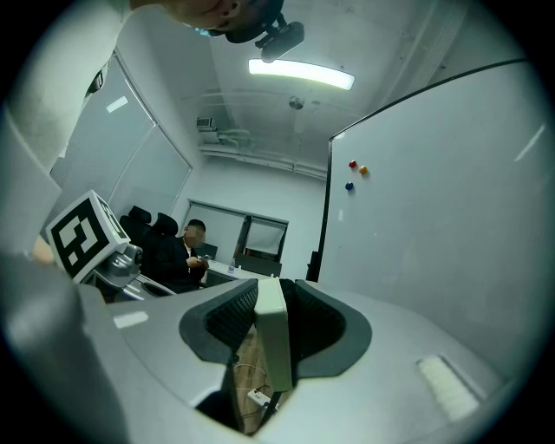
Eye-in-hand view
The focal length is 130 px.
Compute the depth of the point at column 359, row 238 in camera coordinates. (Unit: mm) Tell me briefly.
From the lens, the point at column 359, row 238 is about 329 mm away.
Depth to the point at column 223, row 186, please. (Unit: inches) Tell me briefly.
The point at column 223, row 186 sits 99 in from the camera.
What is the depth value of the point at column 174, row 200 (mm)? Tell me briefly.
In camera coordinates, the point at column 174, row 200 has a depth of 2103 mm.
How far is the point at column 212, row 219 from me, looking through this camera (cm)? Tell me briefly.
Measured from the camera, the point at column 212, row 219 is 244 cm away.
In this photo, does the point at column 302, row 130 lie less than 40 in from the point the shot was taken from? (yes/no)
no
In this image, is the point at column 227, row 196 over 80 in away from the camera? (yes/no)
yes
